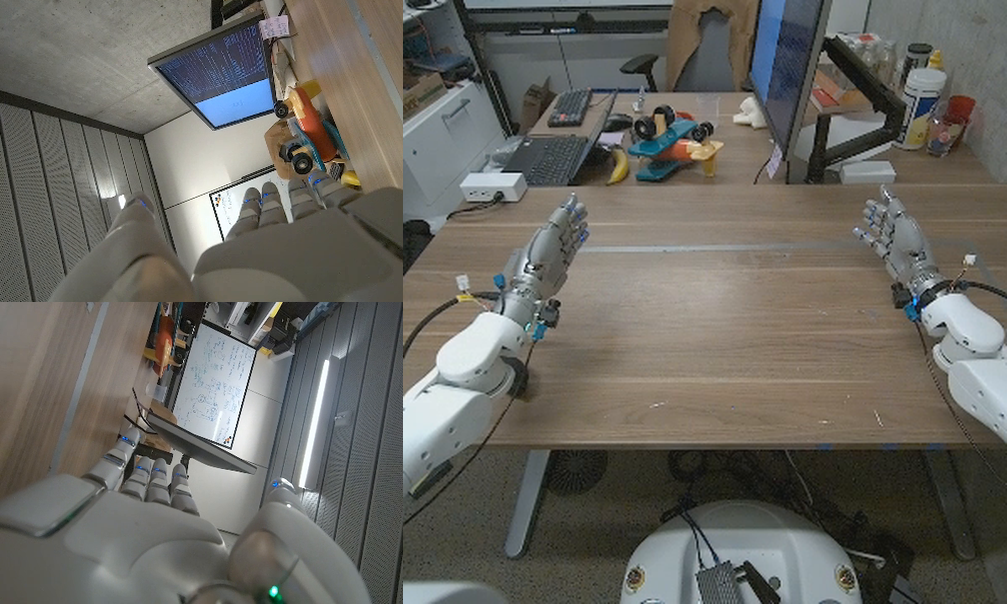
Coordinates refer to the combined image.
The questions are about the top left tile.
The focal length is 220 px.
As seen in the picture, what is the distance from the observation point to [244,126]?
2421 millimetres

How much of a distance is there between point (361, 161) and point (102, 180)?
6.339 ft

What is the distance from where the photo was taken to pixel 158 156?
2.735 m

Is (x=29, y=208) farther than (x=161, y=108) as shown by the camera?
No

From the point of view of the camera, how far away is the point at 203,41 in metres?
0.685

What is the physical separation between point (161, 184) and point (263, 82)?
1.980m

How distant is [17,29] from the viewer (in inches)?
46.86

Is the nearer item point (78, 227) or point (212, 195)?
point (78, 227)

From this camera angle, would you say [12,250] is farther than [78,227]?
No

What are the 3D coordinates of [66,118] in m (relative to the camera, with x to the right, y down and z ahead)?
(-1.057, -0.231, 1.876)

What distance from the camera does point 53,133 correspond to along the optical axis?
1712 millimetres

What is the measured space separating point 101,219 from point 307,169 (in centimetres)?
163.6

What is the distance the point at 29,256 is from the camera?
1.264 meters

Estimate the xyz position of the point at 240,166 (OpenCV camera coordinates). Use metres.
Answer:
(0.419, 0.160, 2.373)

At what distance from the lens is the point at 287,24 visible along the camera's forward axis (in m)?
0.665

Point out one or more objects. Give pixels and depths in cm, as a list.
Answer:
- wheeled toy [307,141]: 66.2 cm
- lit monitor [220,71]: 82.1 cm

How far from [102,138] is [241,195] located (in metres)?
1.379

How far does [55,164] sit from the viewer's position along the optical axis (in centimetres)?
162.6
